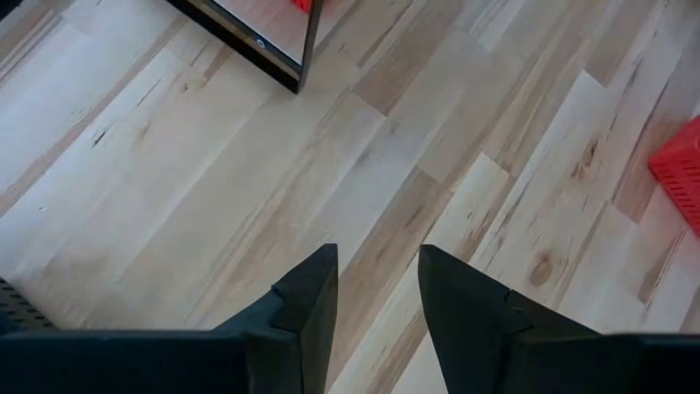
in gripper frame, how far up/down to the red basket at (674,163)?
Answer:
down: 2.6cm
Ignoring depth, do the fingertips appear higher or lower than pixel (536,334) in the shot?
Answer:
higher
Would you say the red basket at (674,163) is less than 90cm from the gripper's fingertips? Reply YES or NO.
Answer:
YES
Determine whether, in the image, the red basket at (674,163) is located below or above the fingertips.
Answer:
above
